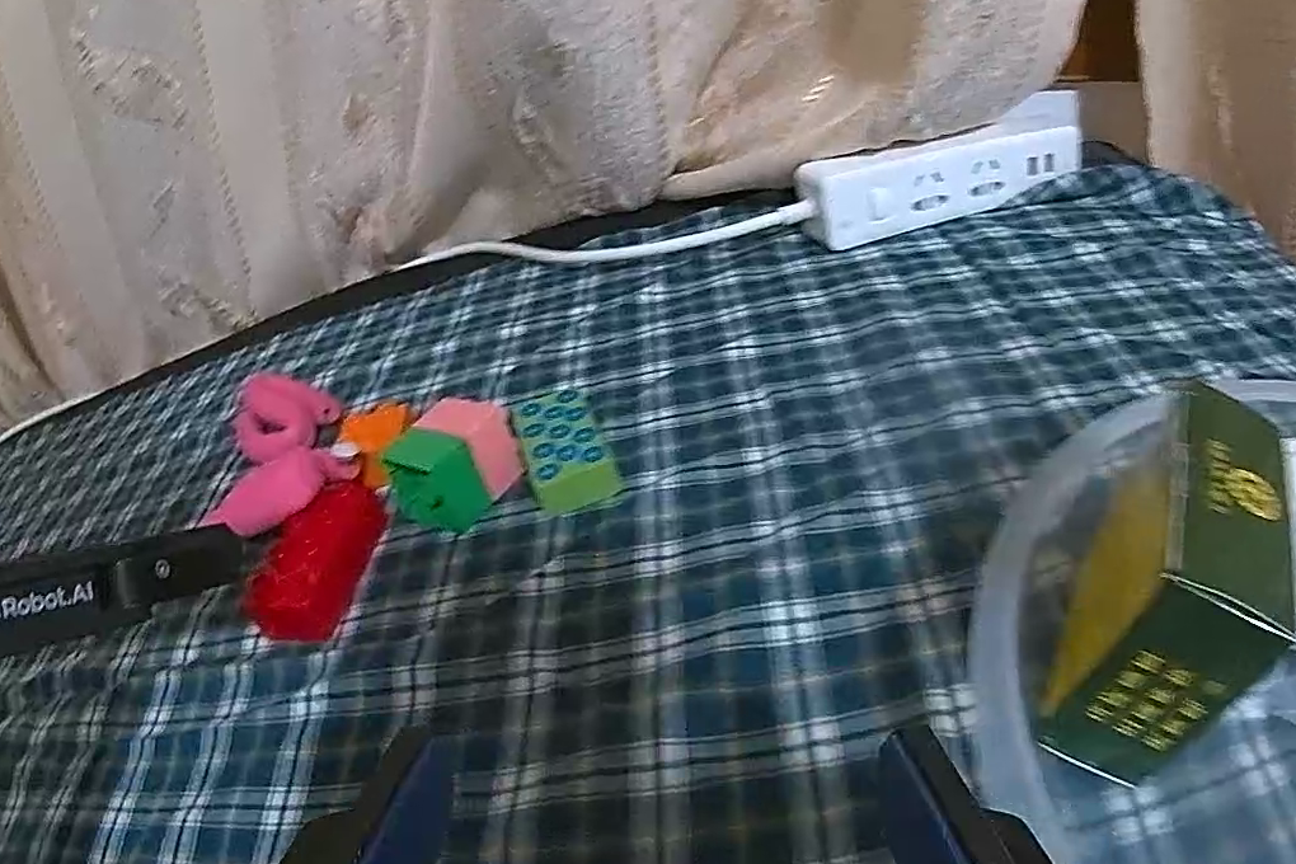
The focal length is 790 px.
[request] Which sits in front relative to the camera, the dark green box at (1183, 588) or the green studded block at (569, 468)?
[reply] the dark green box
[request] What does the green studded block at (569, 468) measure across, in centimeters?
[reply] 2.9 centimeters
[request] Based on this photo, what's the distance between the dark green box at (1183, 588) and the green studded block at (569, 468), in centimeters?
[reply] 20.0 centimeters
